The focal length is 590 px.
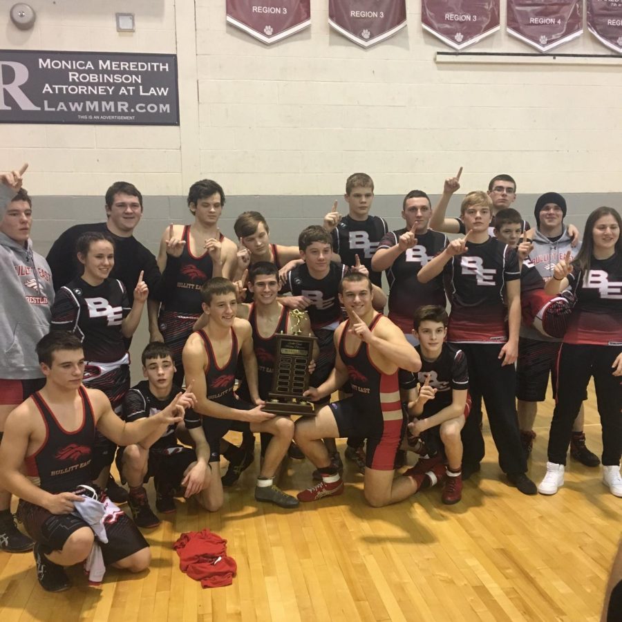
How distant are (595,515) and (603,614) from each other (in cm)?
273

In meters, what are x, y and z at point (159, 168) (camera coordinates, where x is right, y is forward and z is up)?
(-1.41, 5.52, 1.32)

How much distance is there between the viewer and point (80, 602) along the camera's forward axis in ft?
8.83

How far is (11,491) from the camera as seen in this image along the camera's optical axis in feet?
9.18

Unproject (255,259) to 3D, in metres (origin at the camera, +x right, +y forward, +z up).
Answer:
(-0.38, 4.05, 0.35)

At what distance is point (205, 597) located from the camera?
8.90 ft

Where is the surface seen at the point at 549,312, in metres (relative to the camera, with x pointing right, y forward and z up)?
(1.53, 3.80, -0.01)

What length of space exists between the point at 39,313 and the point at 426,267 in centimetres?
229

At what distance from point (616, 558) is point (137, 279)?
3.24 meters

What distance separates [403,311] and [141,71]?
331 cm

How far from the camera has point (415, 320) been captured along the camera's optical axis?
3.60 metres

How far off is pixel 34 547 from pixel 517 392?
315 centimetres

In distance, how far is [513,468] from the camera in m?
3.78

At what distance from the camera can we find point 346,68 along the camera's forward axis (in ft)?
18.5

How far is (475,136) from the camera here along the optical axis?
19.4 ft

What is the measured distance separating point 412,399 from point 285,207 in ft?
8.95

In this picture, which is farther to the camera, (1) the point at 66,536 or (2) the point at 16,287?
(2) the point at 16,287

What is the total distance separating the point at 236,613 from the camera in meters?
2.60

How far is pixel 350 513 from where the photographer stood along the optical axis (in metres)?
3.48

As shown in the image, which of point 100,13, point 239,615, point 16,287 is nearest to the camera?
point 239,615

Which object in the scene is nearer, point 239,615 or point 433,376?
point 239,615

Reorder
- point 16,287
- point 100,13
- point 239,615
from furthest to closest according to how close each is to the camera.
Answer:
point 100,13
point 16,287
point 239,615
